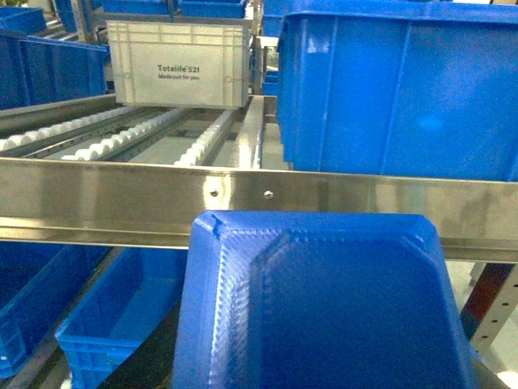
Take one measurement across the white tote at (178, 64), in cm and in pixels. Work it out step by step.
True size ≈ 37.5 cm
Edges: (112, 62), (248, 67)
Apparent size = √((248 - 112)² + (67 - 62)²) = 136 px
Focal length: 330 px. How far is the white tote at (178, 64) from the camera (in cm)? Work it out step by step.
Distance = focal length × true size / apparent size = 330 × 37.5 / 136 = 91.0 cm
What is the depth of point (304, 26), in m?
0.290
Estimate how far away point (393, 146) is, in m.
0.333
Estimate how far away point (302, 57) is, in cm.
30.2
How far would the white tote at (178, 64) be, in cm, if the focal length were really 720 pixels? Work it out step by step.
Distance = focal length × true size / apparent size = 720 × 37.5 / 136 = 198.5 cm
